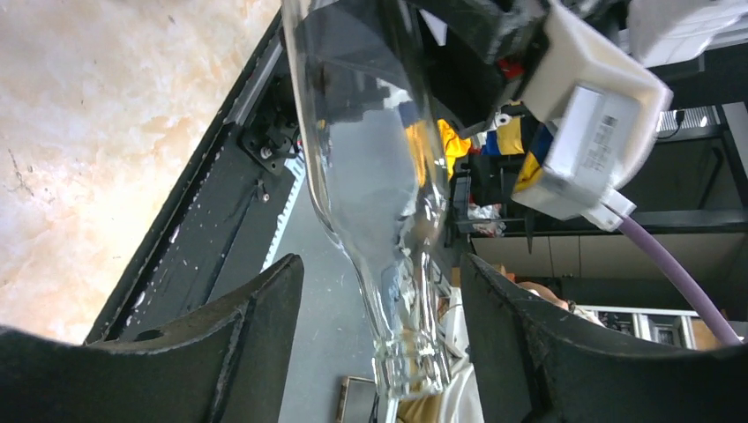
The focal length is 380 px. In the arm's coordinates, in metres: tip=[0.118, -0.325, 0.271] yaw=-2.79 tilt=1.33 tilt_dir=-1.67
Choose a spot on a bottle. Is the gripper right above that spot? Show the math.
Bottle: at (370, 132)
Spot straight below the gripper: (380, 261)
Gap right in the picture ≈ -0.015 m
Gap up in the picture ≈ 0.047 m
Picture right, in the arm's axes = (cos(yaw), sin(yaw)) = (cos(-2.79), sin(-2.79)) = (-0.939, -0.344)
Picture up, in the arm's axes = (-sin(yaw), cos(yaw)) = (0.344, -0.939)
Move = gap right * picture right + gap up * picture up = -0.015 * (-0.939, -0.344) + 0.047 * (0.344, -0.939) = (0.030, -0.039) m
Target = tip + move = (0.118, -0.325) + (0.030, -0.039) = (0.148, -0.364) m
Distance to move = sqrt(0.030^2 + (-0.039)^2) = 0.049 m
Lined up (within 0.02 m)? 0.049 >= 0.02, so no
